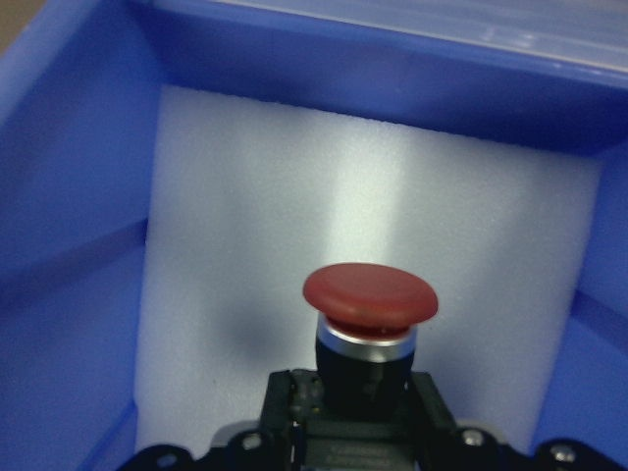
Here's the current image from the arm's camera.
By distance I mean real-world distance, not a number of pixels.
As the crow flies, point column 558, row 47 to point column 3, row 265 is 6.3 inches.
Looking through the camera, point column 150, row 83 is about 6.3 inches away.
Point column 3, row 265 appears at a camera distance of 4.1 inches.
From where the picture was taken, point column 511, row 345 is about 7.4 inches away.
